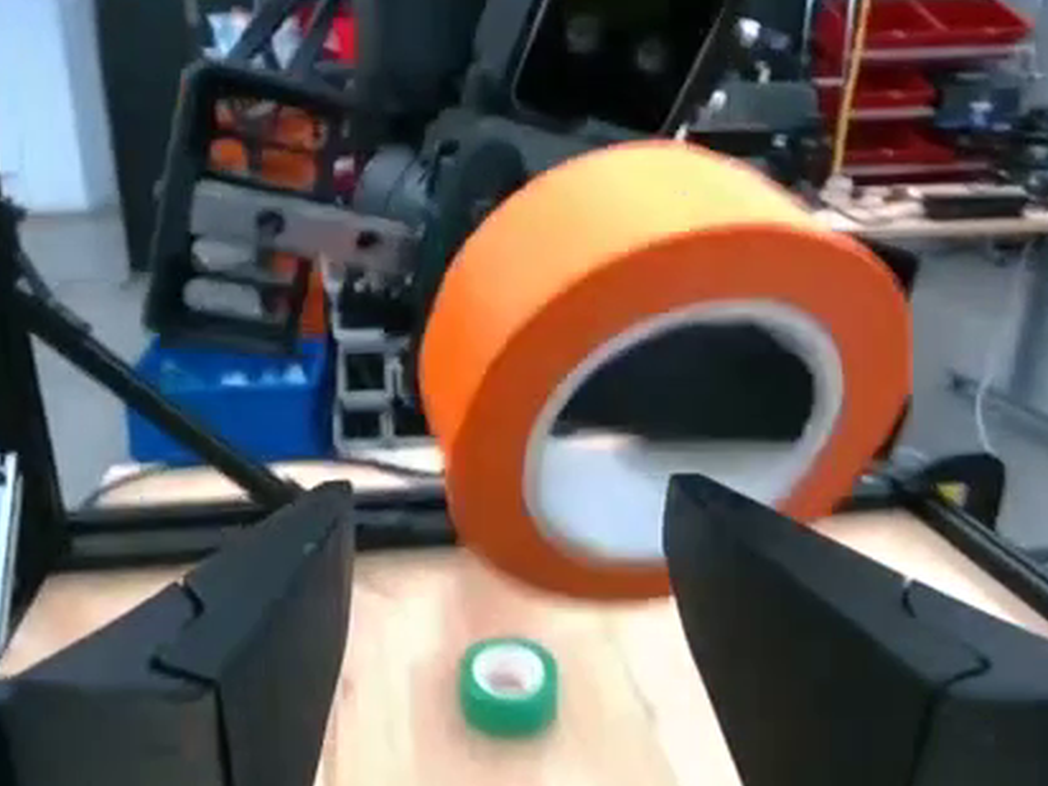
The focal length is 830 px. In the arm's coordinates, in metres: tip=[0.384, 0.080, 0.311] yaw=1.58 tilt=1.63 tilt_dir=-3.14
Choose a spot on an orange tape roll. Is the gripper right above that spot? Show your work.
Orange tape roll: at (647, 245)
Going straight down, the gripper lands at: (508, 510)
Gap right in the image ≈ 0.016 m
Gap up in the image ≈ -0.007 m, ignoring height (the point only appears above the landing spot because of the viewpoint)
Image right, in the arm's axes = (cos(yaw), sin(yaw)) = (cos(1.58), sin(1.58)) = (-0.009, 1.000)
Image up, in the arm's axes = (-sin(yaw), cos(yaw)) = (-1.000, -0.009)
Move = gap right × image right + gap up × image up = 0.016 × (-0.009, 1.000) + (-0.007) × (-1.000, -0.009) = (0.007, 0.016) m
Goal = tip + move = (0.384, 0.080) + (0.007, 0.016) = (0.391, 0.096) m
Length of the move = √(0.007² + 0.016²) = 0.017 m
Lined up (within 0.02 m)? 0.017 < 0.02, so yes
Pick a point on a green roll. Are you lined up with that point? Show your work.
Green roll: at (507, 667)
Going straight down, the gripper lands at: (508, 510)
Gap right in the image ≈ 0.022 m
Gap up in the image ≈ 0.329 m, ignoring height (the point only appears below the landing spot because of the viewpoint)
Image right, in the arm's axes = (cos(yaw), sin(yaw)) = (cos(1.58), sin(1.58)) = (-0.009, 1.000)
Image up, in the arm's axes = (-sin(yaw), cos(yaw)) = (-1.000, -0.009)
Move = gap right × image right + gap up × image up = 0.022 × (-0.009, 1.000) + 0.329 × (-1.000, -0.009) = (-0.329, 0.019) m
Goal = tip + move = (0.384, 0.080) + (-0.329, 0.019) = (0.055, 0.099) m
Length of the move = √((-0.329)² + 0.019²) = 0.330 m
Lined up (within 0.02 m)? 0.330 ≥ 0.02, so no
